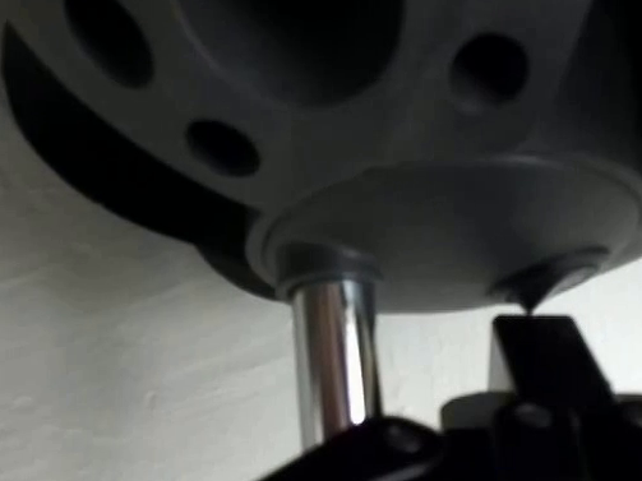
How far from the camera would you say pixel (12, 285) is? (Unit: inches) 9.2 in
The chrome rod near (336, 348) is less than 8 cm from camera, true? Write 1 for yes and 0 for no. 0
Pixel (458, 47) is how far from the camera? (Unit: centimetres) 12.0 cm
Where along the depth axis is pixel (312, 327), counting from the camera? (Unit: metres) 0.154 m
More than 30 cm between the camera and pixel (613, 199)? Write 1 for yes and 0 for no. 0
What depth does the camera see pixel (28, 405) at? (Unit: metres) 0.223 m
